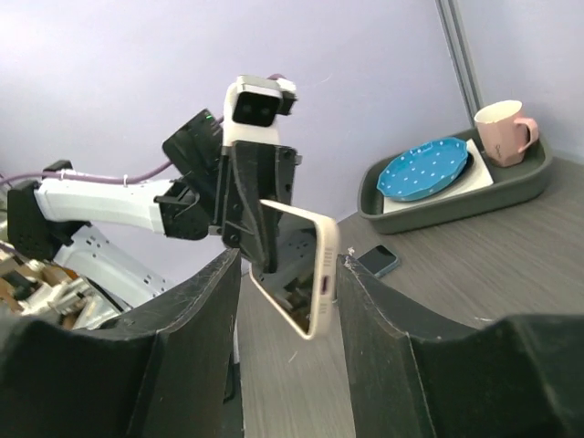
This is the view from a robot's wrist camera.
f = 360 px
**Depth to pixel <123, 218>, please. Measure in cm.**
46.7 centimeters

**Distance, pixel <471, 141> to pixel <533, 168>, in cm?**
14.4 centimeters

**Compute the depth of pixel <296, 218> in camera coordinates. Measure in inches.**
9.3 inches

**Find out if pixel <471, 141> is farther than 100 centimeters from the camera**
no

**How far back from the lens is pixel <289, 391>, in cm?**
53.5 centimeters

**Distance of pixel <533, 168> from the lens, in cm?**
66.5 centimeters

